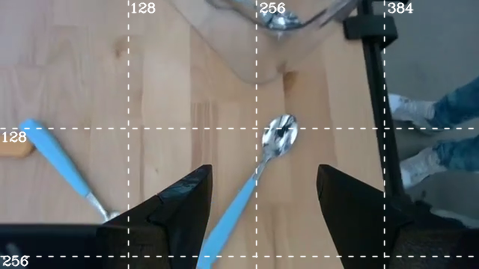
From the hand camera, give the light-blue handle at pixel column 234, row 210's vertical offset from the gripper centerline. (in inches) down by 3.2 in
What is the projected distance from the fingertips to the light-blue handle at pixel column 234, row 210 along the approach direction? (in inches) 3.3 in
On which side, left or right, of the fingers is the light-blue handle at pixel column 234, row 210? left
